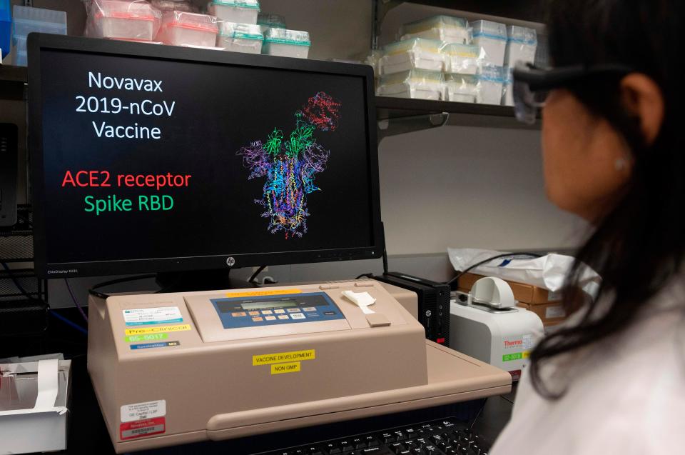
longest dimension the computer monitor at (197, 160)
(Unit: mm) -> 535 mm
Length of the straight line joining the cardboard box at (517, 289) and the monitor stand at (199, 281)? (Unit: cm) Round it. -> 67 cm
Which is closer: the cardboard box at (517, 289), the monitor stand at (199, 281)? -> The monitor stand
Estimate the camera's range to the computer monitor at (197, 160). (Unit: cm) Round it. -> 143 cm
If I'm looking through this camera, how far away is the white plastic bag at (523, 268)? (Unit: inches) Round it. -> 72 in
